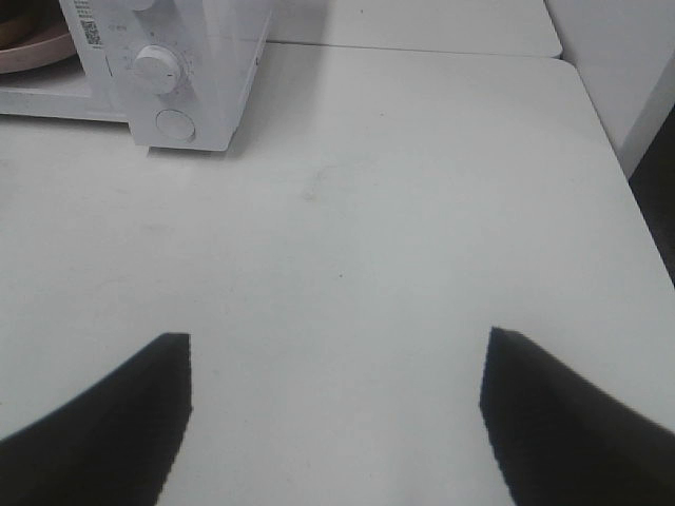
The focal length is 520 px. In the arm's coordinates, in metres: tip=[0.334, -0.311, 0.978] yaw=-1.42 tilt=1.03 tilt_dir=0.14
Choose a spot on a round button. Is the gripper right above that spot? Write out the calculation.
Round button: at (176, 125)
Going straight down, the gripper lands: below the picture
Error right in the picture ≈ -0.139 m
Error up in the picture ≈ 0.341 m
Picture right, in the arm's axes = (cos(yaw), sin(yaw)) = (cos(-1.42), sin(-1.42)) = (0.150, -0.989)
Picture up, in the arm's axes = (-sin(yaw), cos(yaw)) = (0.989, 0.150)
Move = error right × picture right + error up × picture up = -0.139 × (0.150, -0.989) + 0.341 × (0.989, 0.150) = (0.316, 0.189) m
Goal = tip + move = (0.334, -0.311) + (0.316, 0.189) = (0.650, -0.122) m
Length of the move = √(0.316² + 0.189²) = 0.368 m
Lined up (within 0.02 m)? 0.368 ≥ 0.02, so no
